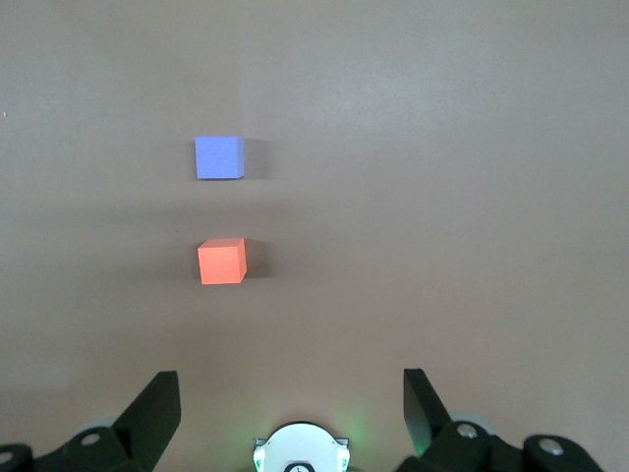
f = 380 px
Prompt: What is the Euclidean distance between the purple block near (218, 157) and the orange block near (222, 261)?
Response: Roughly 0.158 meters.

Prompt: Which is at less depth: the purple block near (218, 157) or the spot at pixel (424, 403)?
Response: The spot at pixel (424, 403).

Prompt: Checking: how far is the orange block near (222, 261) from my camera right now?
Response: Roughly 0.595 meters.

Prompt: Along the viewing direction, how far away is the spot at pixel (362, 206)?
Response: Roughly 0.638 meters.

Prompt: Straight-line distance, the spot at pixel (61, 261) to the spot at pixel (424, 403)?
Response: Roughly 0.725 meters.

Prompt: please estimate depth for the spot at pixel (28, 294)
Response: Roughly 0.678 meters.

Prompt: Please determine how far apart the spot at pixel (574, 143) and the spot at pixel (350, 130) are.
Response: Roughly 0.365 meters.

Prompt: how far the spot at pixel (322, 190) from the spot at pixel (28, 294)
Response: Roughly 0.560 meters.

